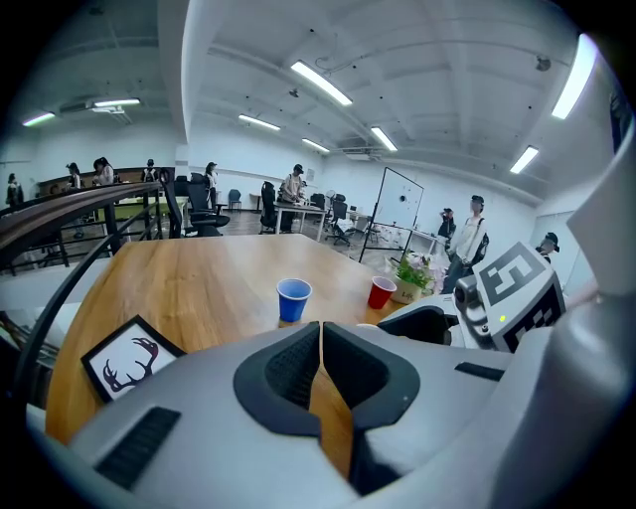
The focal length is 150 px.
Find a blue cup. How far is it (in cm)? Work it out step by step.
Pixel: (294, 292)
Edge pixels: (279, 300), (306, 300)
Apparent size = 306 - 279 = 27 px
True size ~ 5.5 cm
Distance = focal length * true size / apparent size = 150 * 5.5 / 27 = 30.6 cm
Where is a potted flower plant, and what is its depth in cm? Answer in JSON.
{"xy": [413, 278], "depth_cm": 42.7}
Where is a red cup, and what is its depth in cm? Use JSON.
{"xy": [383, 286], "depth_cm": 42.3}
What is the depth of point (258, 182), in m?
5.263
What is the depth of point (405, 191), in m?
2.393
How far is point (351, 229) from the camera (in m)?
3.810
